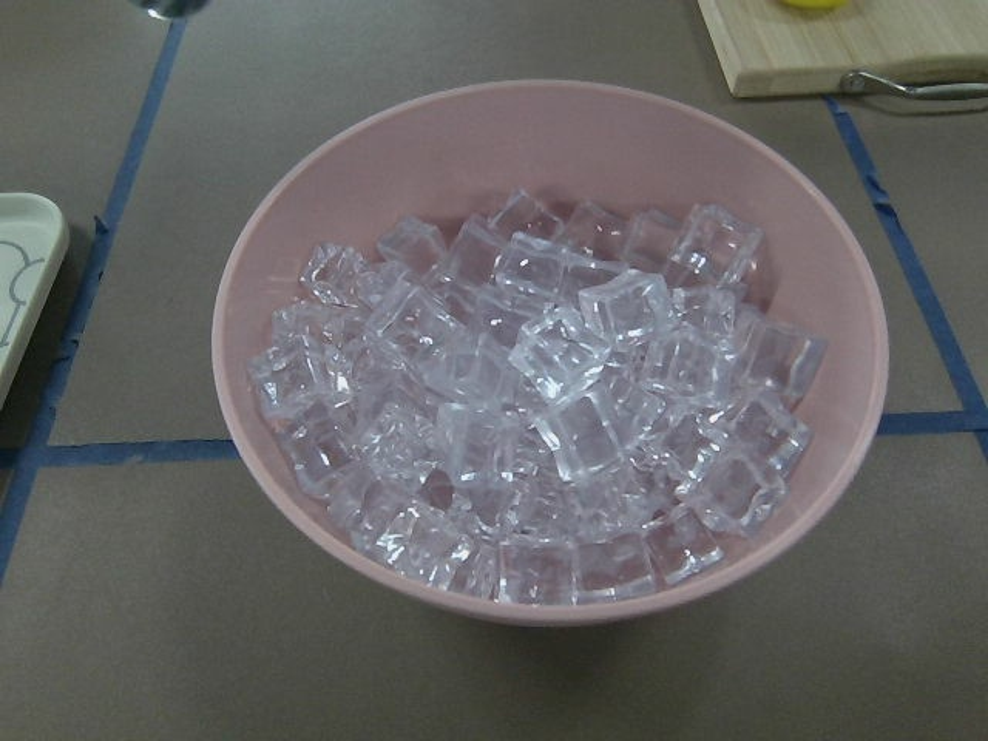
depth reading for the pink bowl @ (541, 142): 29 cm.
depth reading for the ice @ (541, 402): 24 cm.
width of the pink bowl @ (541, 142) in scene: 20 cm.
